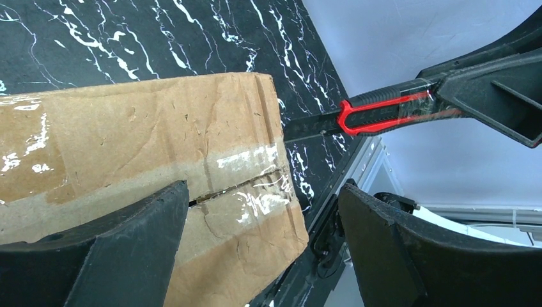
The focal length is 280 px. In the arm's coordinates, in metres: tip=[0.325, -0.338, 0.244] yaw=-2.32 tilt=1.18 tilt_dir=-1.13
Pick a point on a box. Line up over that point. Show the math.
Box: at (100, 143)
Going straight down, the gripper lands at: (239, 189)
Gap right in the image ≈ -0.074 m
Gap up in the image ≈ 0.018 m
Image right, in the arm's axes = (cos(yaw), sin(yaw)) = (cos(-2.32), sin(-2.32)) = (-0.681, -0.732)
Image up, in the arm's axes = (-sin(yaw), cos(yaw)) = (0.732, -0.681)
Move = gap right × image right + gap up × image up = -0.074 × (-0.681, -0.732) + 0.018 × (0.732, -0.681) = (0.064, 0.042) m
Goal = tip + move = (0.325, -0.338) + (0.064, 0.042) = (0.389, -0.296) m
Length of the move = √(0.064² + 0.042²) = 0.077 m
Lined up before moving (within 0.02 m)? 0.077 ≥ 0.02, so no
